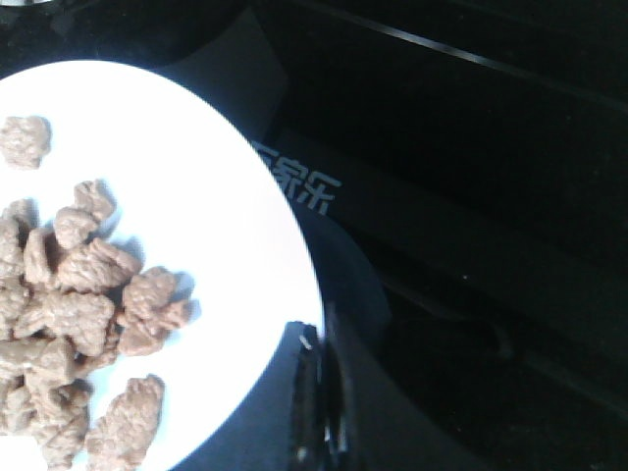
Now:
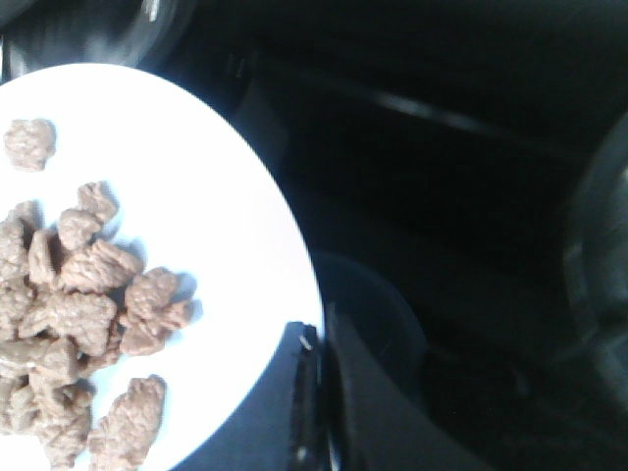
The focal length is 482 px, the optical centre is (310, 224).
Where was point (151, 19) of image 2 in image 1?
out of view
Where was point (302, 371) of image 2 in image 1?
on the gripper
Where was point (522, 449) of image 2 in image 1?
out of view
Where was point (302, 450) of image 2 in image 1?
on the gripper
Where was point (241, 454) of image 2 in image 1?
on the gripper
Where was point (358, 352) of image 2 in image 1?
on the gripper
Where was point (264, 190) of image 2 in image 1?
moved
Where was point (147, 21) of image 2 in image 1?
out of view
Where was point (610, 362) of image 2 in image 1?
out of view
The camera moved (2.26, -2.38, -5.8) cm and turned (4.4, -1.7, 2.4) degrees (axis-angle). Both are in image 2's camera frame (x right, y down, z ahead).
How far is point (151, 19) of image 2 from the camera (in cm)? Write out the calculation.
Match in image 1: out of view, so can't triangulate
Depth by eye ≈ 31.4 cm
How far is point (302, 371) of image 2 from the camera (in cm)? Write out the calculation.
Match in image 1: it moves with the camera, so can't triangulate
Depth by eye ≈ 8.8 cm
